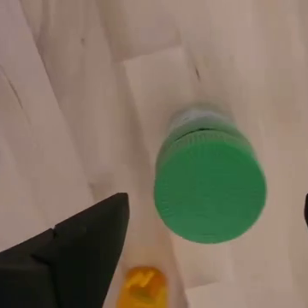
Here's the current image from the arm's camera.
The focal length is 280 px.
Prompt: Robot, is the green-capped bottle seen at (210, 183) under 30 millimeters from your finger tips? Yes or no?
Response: yes

